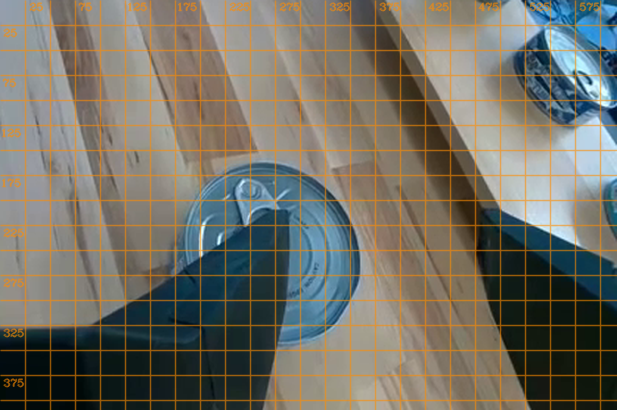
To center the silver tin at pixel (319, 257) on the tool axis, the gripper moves 2.3 cm to the left and 7.4 cm down.
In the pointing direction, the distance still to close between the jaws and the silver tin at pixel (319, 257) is 9.9 cm.
